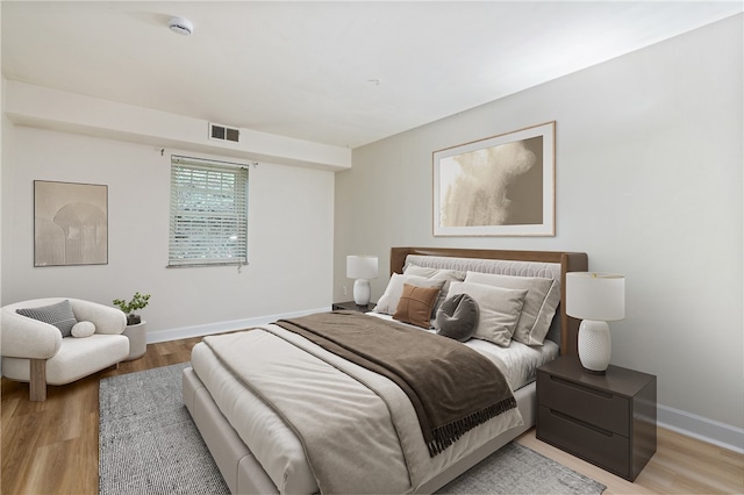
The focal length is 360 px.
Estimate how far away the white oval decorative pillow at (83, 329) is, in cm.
321.9
